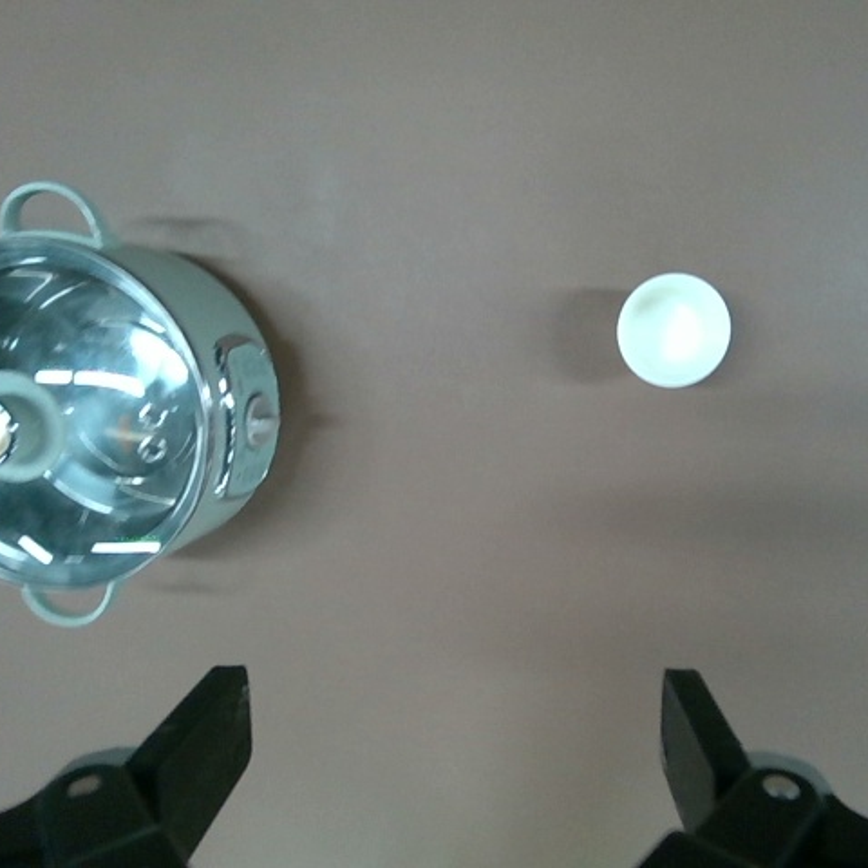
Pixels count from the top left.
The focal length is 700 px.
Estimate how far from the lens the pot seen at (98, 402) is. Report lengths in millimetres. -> 515 mm.
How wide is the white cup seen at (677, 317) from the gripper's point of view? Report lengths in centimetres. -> 7.7 cm, roughly.
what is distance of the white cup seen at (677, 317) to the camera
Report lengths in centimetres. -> That's 49.4 cm.
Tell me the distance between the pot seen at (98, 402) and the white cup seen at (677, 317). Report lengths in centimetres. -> They're about 42.6 cm apart.
